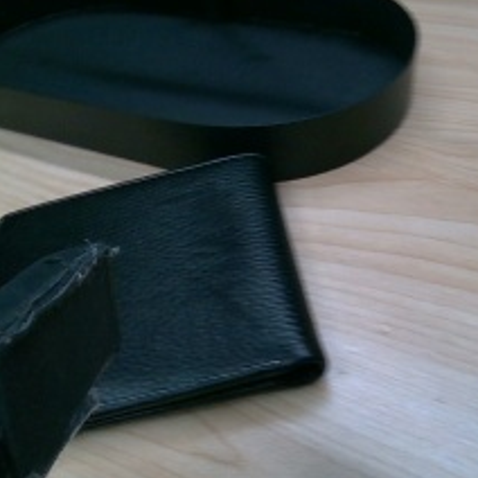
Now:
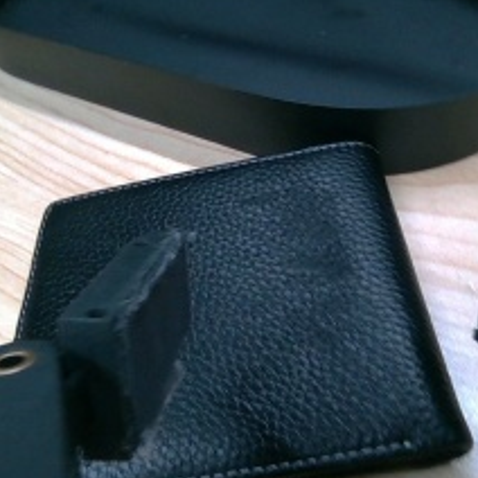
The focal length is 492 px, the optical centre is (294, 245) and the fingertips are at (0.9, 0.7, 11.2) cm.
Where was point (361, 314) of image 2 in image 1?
[246, 276]
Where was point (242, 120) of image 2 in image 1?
[164, 144]
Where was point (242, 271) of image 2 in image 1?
[156, 254]
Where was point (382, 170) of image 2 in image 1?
[273, 175]
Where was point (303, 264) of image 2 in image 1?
[204, 245]
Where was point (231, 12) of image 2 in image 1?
[161, 60]
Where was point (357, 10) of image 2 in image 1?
[266, 55]
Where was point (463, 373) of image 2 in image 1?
[331, 320]
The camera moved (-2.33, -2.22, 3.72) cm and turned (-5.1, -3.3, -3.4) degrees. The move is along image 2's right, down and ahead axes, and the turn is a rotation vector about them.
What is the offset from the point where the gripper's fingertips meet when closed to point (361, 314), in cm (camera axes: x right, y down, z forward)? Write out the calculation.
In image 1: (246, 276)
Lens distortion: small
Corrected for the turn = (246, 276) rotated by (5.1, 3.3, 3.4) degrees = (274, 230)
Parallax in x = 274 - 361 = -87 px
Pixels from centre = 274 - 294 = -20 px
Depth = (focal length · move right - pixels from centre · move ahead) / parallax = (492 · (-2.33) - (-20) · 3.72) / (-87) = (-1146.36 - (-74.4)) / (-87) = -1071.96 / (-87) = 12.3 cm
Right of the camera = (x - centre x) · depth / focal length = (361 - 294) · 12.3 / 492 = 1.7 cm
Down from the camera = (y - centre y) · depth / focal length = (314 - 245) · 12.3 / 492 = 1.7 cm
From the fingertips = (right, down, depth) - fingertips = (1.7, 1.7, 12.3) - (0.9, 0.7, 11.2) = (0.8, 1.0, 1.1) cm
Would closing now pinch that exact spot? maybe
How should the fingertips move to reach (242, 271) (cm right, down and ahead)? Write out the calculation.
In image 1: (156, 254)
Lens distortion: small
Corrected for the turn = (156, 254) rotated by (5.1, 3.3, 3.4) degrees = (187, 203)
Parallax in y = 203 - 271 = -68 px
Pixels from centre = 203 - 245 = -42 px
Depth = (focal length · move down - pixels from centre · move ahead) / parallax = (492 · (-2.22) - (-42) · 3.72) / (-68) = (-1092.24 - (-156.24)) / (-68) = -936 / (-68) = 13.8 cm
Right of the camera = (x - centre x) · depth / focal length = (242 - 294) · 13.8 / 492 = -1.5 cm
Down from the camera = (y - centre y) · depth / focal length = (271 - 245) · 13.8 / 492 = 0.7 cm
From the fingertips = (right, down, depth) - fingertips = (-1.5, 0.7, 13.8) - (0.9, 0.7, 11.2) = (-2.4, 0.0, 2.6) cm
Would closing now pinch that exact spot? no
